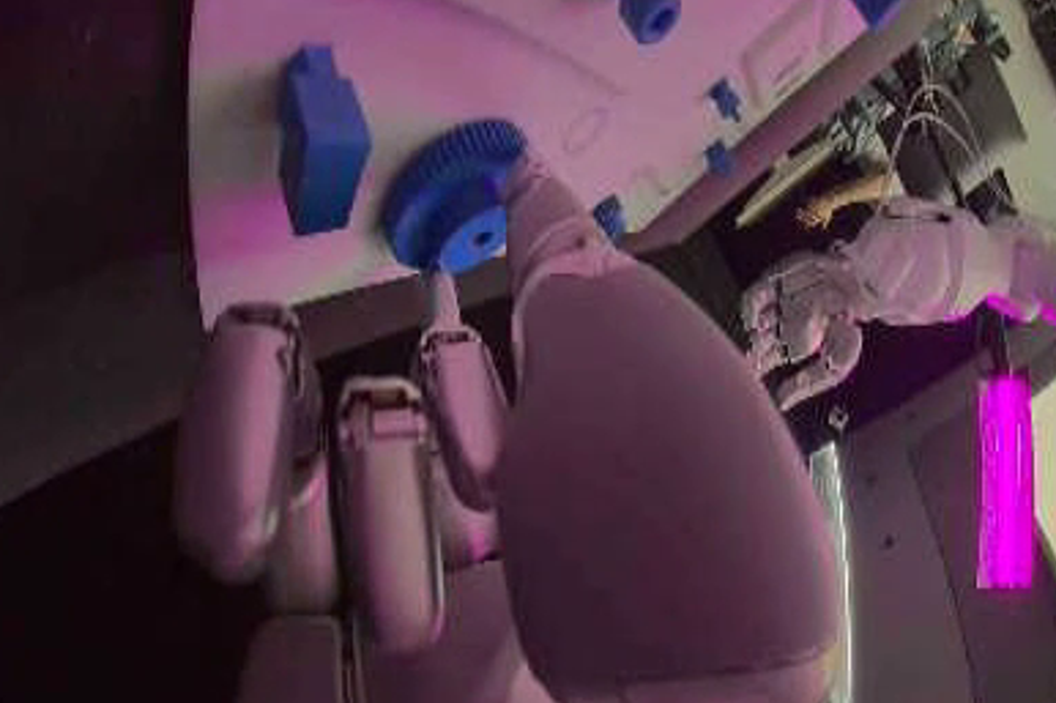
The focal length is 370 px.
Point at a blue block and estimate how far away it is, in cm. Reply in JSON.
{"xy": [324, 129], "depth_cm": 5.2}
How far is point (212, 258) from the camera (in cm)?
8.0
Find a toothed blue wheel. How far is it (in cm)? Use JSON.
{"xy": [441, 211], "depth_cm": 11.4}
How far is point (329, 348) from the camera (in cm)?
19.1
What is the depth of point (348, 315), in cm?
17.9
